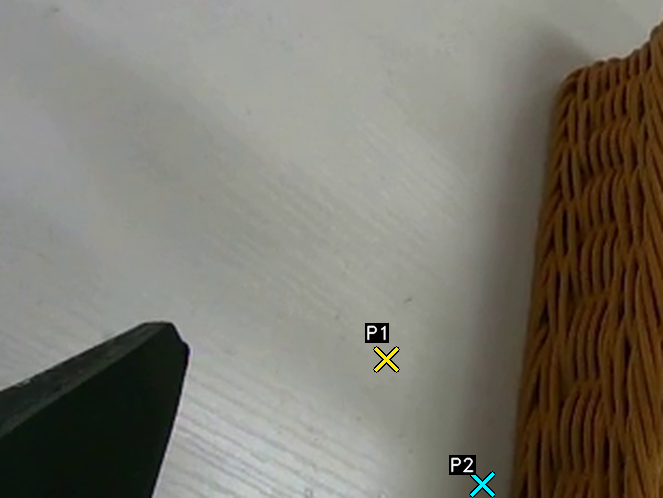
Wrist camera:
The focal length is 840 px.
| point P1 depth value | 25.4 centimetres |
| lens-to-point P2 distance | 26.0 centimetres |
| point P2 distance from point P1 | 5.2 centimetres |
